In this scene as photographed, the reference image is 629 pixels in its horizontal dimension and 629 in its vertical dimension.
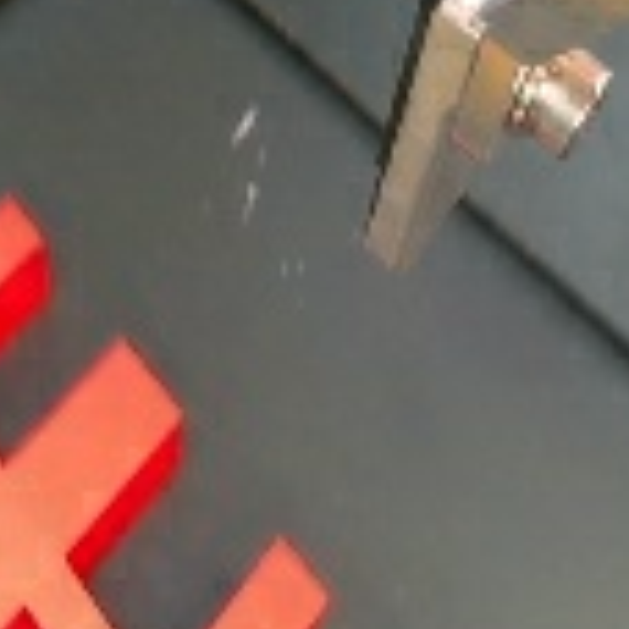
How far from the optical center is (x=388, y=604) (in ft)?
1.007

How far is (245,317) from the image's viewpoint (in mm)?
340

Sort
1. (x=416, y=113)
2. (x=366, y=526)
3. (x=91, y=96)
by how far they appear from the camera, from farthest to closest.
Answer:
(x=91, y=96)
(x=366, y=526)
(x=416, y=113)

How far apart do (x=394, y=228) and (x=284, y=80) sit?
0.262 meters

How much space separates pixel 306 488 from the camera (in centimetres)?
31.8

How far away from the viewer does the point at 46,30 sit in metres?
0.382

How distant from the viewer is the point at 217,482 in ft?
1.025

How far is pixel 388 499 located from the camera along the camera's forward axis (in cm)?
32.1

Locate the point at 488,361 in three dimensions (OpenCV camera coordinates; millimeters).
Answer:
(65, 12, 350)

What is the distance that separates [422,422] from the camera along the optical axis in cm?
33.6

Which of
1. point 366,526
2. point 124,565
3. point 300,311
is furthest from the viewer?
point 300,311

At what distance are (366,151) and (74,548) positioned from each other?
185mm

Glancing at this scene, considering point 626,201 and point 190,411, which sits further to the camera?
point 626,201

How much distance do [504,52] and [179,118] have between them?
0.909 ft

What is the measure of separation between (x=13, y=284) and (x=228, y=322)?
8.4 centimetres

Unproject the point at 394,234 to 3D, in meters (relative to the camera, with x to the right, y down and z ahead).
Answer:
(0.012, -0.010, 0.142)

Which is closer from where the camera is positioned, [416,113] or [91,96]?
[416,113]

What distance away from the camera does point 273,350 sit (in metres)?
0.337

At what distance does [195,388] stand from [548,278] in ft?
0.480

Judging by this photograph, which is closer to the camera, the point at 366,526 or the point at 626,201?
the point at 366,526

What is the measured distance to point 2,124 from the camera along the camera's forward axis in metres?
0.357

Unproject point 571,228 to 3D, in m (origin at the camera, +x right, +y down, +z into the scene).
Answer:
(0.099, -0.026, 0.361)

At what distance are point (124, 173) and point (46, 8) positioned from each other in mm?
83
